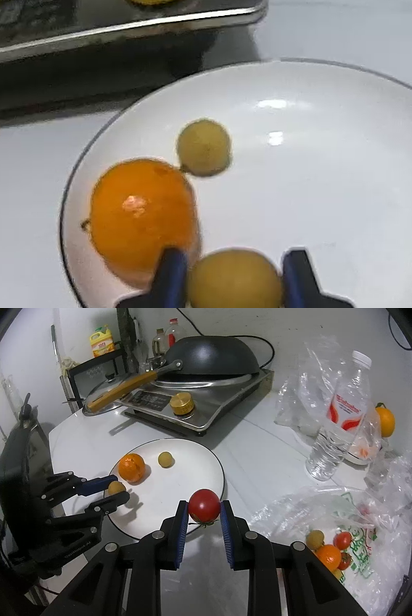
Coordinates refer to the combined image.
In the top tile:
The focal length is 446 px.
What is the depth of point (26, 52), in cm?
21.5
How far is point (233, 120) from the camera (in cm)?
22.7
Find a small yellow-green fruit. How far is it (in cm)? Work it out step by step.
Position in the image: (203, 146)
Opposite edges: (204, 118), (204, 178)
Apparent size = 178 - 118 = 60 px
Actual size ≈ 2.7 cm
Depth = focal length * actual size / apparent size = 446 * 2.7 / 60 = 20.1 cm
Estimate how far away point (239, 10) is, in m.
0.217
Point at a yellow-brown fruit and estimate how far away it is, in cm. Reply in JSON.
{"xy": [235, 292], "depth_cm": 10.7}
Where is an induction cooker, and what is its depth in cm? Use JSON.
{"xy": [83, 18], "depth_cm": 22.0}
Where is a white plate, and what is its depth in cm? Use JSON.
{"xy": [379, 191], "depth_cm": 19.2}
